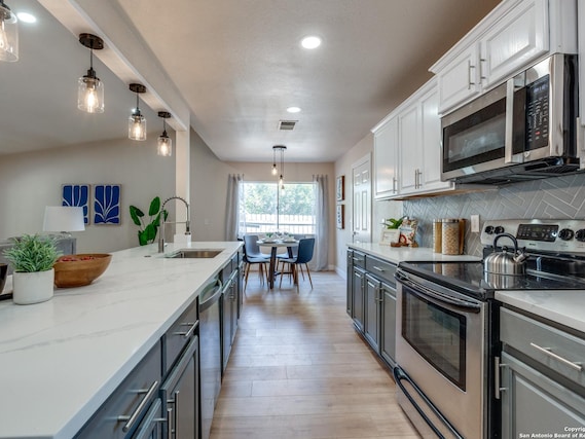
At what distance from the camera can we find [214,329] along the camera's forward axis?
173 centimetres

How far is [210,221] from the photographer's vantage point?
636 cm

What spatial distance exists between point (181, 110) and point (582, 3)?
3.14m

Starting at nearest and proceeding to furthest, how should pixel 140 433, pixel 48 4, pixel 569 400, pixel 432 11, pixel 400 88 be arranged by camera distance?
pixel 140 433, pixel 569 400, pixel 48 4, pixel 432 11, pixel 400 88

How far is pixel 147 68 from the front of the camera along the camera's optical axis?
2.36 metres

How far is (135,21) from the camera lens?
192 cm

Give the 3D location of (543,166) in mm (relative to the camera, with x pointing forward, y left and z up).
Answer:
(1402, -1112, 238)

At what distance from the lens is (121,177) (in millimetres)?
5615

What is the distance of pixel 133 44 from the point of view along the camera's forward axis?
210 cm

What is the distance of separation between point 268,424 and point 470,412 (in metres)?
1.06

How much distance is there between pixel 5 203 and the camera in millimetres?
5598

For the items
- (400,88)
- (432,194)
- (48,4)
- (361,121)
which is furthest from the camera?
(361,121)

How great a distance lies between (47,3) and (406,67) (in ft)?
8.06

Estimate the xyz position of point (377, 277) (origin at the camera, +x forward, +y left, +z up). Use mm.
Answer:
(2473, -681, -464)

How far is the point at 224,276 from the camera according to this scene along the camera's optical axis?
2.10 metres

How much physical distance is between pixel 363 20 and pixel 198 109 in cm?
217

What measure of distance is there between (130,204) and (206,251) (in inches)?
151

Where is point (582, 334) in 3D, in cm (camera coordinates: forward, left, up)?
(89, -81, -32)

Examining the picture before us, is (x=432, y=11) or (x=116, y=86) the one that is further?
(x=116, y=86)

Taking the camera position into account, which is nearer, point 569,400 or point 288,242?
point 569,400

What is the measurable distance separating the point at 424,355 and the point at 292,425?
0.85 m

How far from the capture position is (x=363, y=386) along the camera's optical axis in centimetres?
218

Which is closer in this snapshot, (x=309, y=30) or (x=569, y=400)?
(x=569, y=400)
